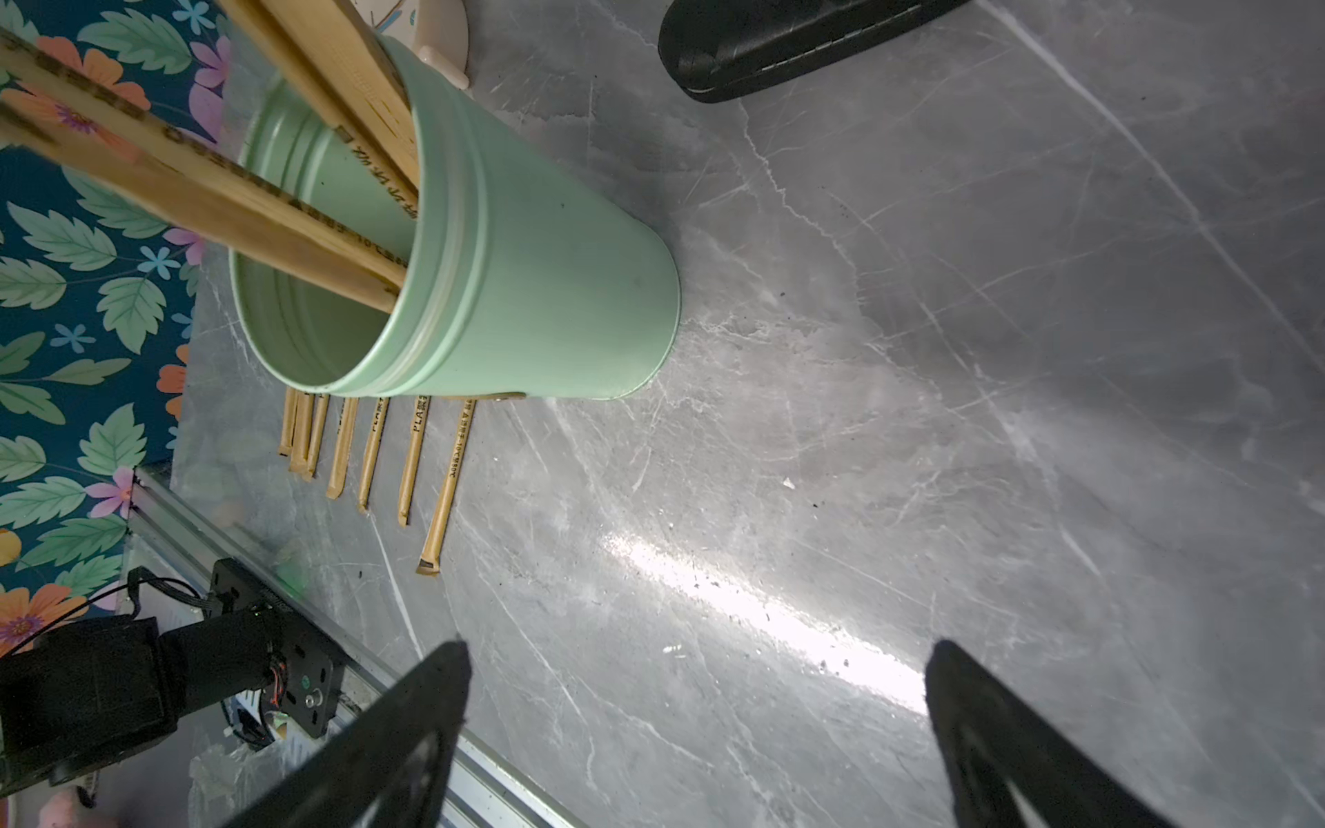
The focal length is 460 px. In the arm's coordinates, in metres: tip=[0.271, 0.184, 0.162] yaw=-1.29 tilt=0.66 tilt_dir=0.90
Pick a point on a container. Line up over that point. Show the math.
Container: at (540, 294)
Spot straight below the gripper: (811, 529)
Error right in the picture ≈ -0.074 m
Error up in the picture ≈ 0.090 m
Picture right, in the arm's axes = (cos(yaw), sin(yaw)) = (cos(-1.29), sin(-1.29)) = (0.277, -0.961)
Picture up, in the arm's axes = (-sin(yaw), cos(yaw)) = (0.961, 0.277)
Move = error right × picture right + error up × picture up = -0.074 × (0.277, -0.961) + 0.090 × (0.961, 0.277) = (0.066, 0.096) m
Goal = tip + move = (0.271, 0.184) + (0.066, 0.096) = (0.337, 0.280) m
Distance to move = √(0.066² + 0.096²) = 0.116 m
Lined up before moving (within 0.02 m)? 0.116 ≥ 0.02, so no
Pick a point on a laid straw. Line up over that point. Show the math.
Laid straw: at (430, 562)
Spot straight below the gripper: (811, 529)
Error right in the picture ≈ -0.272 m
Error up in the picture ≈ -0.044 m
Picture right, in the arm's axes = (cos(yaw), sin(yaw)) = (cos(-1.29), sin(-1.29)) = (0.277, -0.961)
Picture up, in the arm's axes = (-sin(yaw), cos(yaw)) = (0.961, 0.277)
Move = error right × picture right + error up × picture up = -0.272 × (0.277, -0.961) + (-0.044) × (0.961, 0.277) = (-0.118, 0.249) m
Goal = tip + move = (0.271, 0.184) + (-0.118, 0.249) = (0.153, 0.433) m
Distance to move = √((-0.118)² + 0.249²) = 0.276 m
Lined up before moving (within 0.02 m)? 0.276 ≥ 0.02, so no
